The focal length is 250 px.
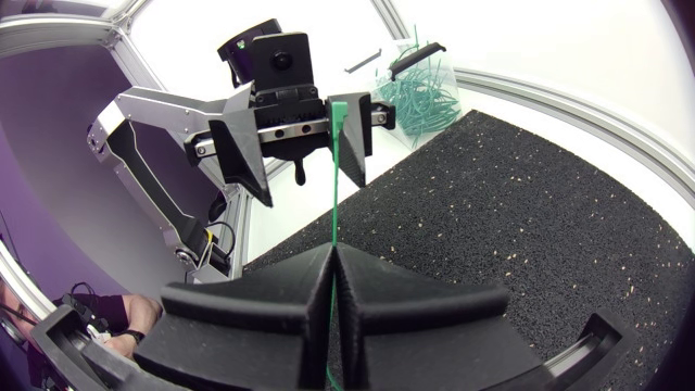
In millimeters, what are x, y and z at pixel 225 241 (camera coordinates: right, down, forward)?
(-283, 148, 567)

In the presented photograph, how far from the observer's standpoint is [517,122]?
0.36m

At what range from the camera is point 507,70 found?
40.4 cm

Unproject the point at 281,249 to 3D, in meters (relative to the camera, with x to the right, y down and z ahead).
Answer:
(-0.108, 0.128, 0.460)

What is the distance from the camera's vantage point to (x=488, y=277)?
0.712 feet

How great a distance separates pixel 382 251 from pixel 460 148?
22.3cm

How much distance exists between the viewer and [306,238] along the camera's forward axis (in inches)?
17.45

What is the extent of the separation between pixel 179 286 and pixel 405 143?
1.597 ft

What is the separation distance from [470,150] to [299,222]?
363 mm

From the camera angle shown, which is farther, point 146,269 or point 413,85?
point 146,269

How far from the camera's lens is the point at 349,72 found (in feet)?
1.96

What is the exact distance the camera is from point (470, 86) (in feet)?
1.70

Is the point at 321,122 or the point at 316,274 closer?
the point at 316,274

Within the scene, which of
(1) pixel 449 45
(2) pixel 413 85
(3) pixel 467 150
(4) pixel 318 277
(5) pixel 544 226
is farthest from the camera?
(1) pixel 449 45

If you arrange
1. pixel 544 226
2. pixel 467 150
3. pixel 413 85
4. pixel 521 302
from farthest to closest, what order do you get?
pixel 413 85, pixel 467 150, pixel 544 226, pixel 521 302

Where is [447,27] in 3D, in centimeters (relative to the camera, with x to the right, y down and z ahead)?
(27.9, -39.2, 48.7)

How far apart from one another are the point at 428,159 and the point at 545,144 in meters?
0.21

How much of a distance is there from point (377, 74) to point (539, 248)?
1.644 feet

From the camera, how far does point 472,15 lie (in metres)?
0.38

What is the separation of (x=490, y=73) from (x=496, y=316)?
23.65 inches

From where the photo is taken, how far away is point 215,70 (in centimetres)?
62.5

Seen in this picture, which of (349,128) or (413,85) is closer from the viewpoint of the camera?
(349,128)

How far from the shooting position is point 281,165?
779 mm
